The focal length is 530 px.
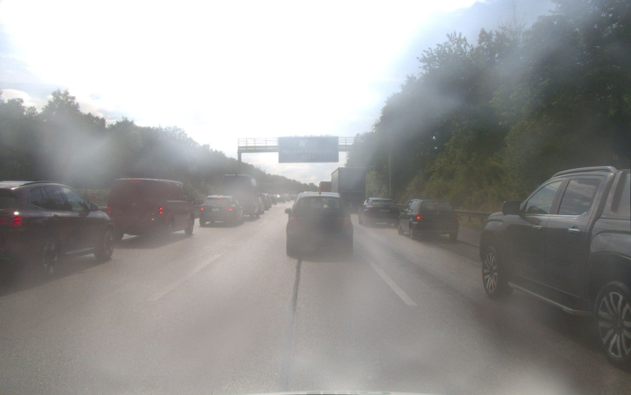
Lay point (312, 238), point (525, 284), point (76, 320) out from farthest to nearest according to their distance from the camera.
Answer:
point (312, 238) → point (525, 284) → point (76, 320)

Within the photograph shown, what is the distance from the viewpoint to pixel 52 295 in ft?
26.5

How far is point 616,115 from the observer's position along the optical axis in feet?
87.2

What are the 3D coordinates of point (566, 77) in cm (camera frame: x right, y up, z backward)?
(1229, 558, -2657)

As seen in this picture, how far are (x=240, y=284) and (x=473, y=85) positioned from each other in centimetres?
4556

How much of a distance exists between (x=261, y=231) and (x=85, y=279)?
13036mm

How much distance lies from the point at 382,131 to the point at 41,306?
74204 millimetres

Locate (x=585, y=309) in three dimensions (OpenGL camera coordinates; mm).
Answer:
(2684, -1112, -5379)

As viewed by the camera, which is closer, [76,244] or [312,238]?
[76,244]

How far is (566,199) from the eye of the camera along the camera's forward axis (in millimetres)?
6343

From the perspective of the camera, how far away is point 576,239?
18.5 feet

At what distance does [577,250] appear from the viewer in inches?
231

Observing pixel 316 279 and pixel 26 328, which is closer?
pixel 26 328

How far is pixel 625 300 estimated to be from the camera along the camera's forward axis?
4.80m

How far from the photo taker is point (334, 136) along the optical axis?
70.7 m

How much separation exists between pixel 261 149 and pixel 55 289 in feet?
205

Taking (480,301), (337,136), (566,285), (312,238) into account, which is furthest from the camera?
(337,136)

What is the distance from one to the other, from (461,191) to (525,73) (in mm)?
16367

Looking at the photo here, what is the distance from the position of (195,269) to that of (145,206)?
6.29 metres

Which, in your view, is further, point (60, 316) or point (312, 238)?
point (312, 238)

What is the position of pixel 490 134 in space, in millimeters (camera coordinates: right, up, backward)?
(13315, 4450, -41526)

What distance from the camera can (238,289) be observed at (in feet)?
28.4

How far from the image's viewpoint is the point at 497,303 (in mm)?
7703
